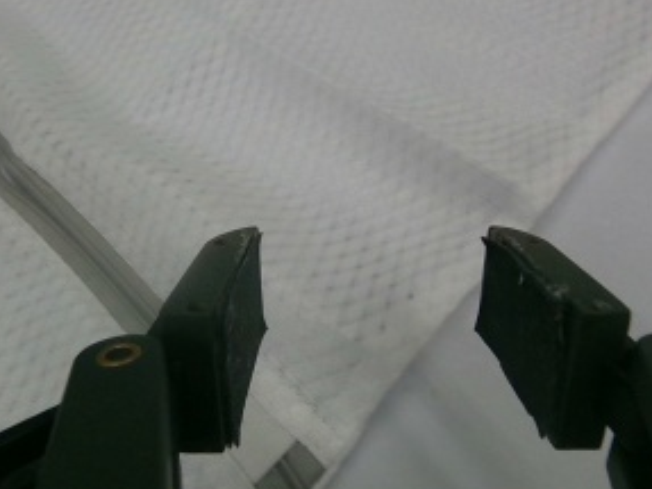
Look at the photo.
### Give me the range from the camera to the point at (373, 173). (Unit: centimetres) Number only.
17.3

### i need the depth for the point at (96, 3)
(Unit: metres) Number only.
0.229

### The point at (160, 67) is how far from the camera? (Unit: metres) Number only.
0.206

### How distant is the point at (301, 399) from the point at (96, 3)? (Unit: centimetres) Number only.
20.4

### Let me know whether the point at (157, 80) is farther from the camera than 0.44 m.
no

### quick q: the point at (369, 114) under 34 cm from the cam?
yes

